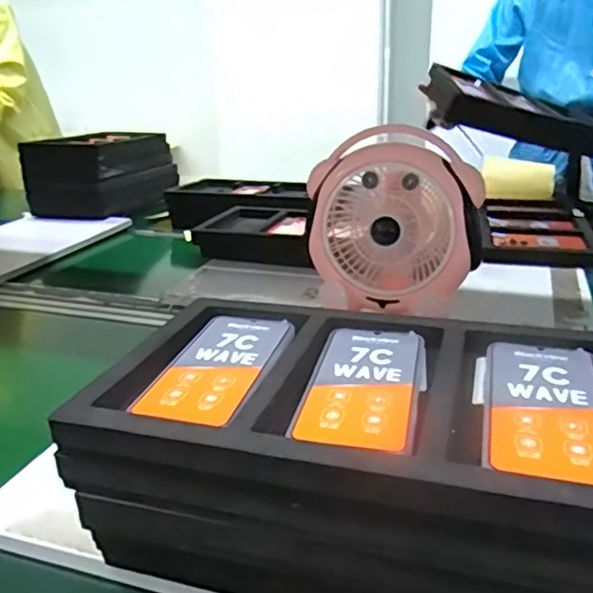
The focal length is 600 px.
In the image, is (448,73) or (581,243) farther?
(448,73)

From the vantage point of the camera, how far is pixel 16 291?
1.138 meters

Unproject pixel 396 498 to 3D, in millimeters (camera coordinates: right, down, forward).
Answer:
(55, 110, 325)

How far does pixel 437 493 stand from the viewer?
1.033 ft

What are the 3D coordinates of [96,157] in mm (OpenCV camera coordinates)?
(-488, -339, 1458)

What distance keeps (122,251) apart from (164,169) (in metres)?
0.414

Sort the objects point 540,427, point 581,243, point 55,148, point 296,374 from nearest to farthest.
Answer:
point 540,427, point 296,374, point 581,243, point 55,148

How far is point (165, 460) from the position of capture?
0.373 meters

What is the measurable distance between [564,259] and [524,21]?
0.728 metres

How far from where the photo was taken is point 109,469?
0.396 metres

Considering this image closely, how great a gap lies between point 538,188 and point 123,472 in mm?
1314

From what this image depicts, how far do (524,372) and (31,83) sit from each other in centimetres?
213.6

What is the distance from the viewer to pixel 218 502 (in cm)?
37.0

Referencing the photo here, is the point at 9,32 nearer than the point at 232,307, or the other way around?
the point at 232,307

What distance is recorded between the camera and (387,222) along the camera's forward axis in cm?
82.8

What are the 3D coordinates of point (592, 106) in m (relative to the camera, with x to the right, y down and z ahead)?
(0.716, -0.460, 1.443)

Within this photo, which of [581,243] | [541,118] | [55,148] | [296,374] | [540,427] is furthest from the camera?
[55,148]

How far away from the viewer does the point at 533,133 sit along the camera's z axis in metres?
1.289

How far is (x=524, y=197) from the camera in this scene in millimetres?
1444

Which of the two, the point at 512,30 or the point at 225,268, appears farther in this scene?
the point at 512,30

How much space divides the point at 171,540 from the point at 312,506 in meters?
0.118

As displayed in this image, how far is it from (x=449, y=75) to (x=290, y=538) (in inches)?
46.66

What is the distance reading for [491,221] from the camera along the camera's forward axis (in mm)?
1292
